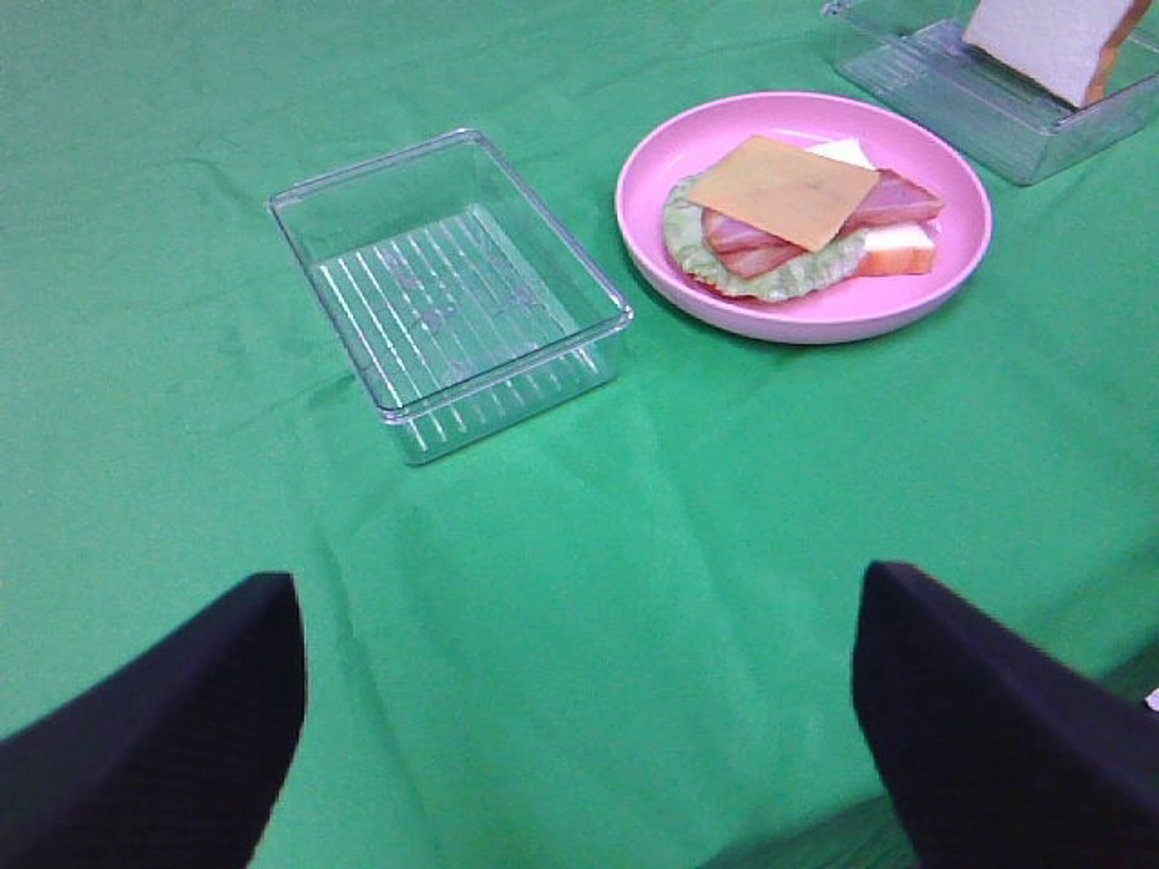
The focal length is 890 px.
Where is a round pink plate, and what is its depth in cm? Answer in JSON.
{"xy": [855, 308], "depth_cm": 49.1}
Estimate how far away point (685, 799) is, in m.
0.335
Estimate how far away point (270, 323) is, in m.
0.508
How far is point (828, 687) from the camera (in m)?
0.360
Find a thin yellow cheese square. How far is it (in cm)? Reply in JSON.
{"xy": [779, 189], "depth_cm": 49.4}
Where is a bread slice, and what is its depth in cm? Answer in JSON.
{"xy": [1063, 44], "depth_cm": 59.9}
